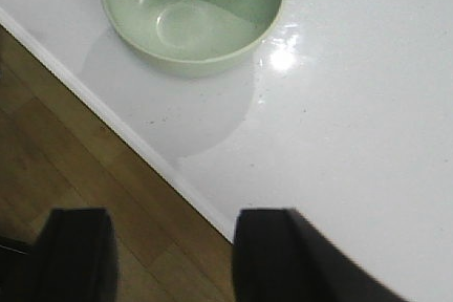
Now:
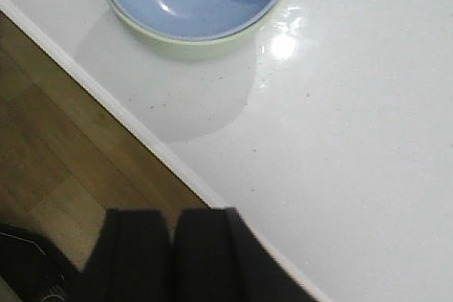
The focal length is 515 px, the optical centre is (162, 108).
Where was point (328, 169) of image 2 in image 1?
[325, 184]
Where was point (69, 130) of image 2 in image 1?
[70, 143]
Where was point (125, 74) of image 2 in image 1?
[125, 90]
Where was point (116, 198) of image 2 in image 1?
[115, 211]
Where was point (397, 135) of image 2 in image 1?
[393, 151]
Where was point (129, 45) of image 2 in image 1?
[129, 62]
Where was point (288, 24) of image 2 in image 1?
[286, 41]
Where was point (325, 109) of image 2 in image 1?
[322, 125]
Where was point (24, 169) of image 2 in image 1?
[24, 182]
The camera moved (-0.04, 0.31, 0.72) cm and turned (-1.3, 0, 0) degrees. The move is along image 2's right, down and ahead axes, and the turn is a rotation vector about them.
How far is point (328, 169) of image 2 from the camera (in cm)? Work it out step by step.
Match in image 1: (325, 184)
Lens distortion: small
Without the rotation = (325, 184) rotated by (1.3, 0, 0) degrees = (324, 172)
Shift in x = 324 − 328 = -4 px, too small to triangulate
Depth by eye ≈ 36.1 cm
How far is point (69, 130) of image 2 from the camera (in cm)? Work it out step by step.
Match in image 1: (70, 143)
Lens distortion: small
Without the rotation = (70, 143) rotated by (1.3, 0, 0) degrees = (70, 131)
Shift in x = 70 − 69 = 1 px, too small to triangulate
Depth by eye ≈ 115.4 cm
